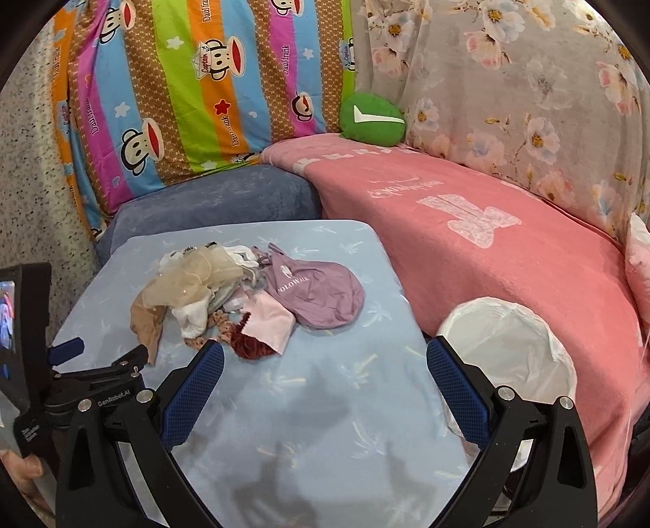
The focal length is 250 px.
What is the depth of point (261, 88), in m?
0.826
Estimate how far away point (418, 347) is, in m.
0.304
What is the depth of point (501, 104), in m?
0.631
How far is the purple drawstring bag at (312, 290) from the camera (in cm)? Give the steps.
Actual span ≈ 14.1 cm
Endpoints: (266, 277), (362, 306)
Span in pixels = sqrt((362 - 266)^2 + (306 - 277)^2) = 100 px
Distance = focal length * actual span / span in pixels = 250 * 14.1 / 100 = 35.2 cm
